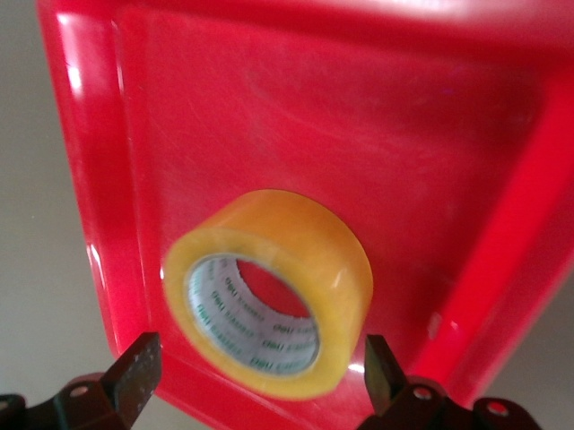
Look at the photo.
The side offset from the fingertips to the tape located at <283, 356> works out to 0.8 cm right.
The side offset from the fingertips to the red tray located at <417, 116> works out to 6.7 cm right.
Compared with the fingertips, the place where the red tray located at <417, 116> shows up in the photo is higher.
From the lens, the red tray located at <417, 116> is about 15.2 cm away.
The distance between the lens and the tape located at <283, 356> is 20.6 cm.
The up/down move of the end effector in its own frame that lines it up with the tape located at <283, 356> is 2.8 cm down.
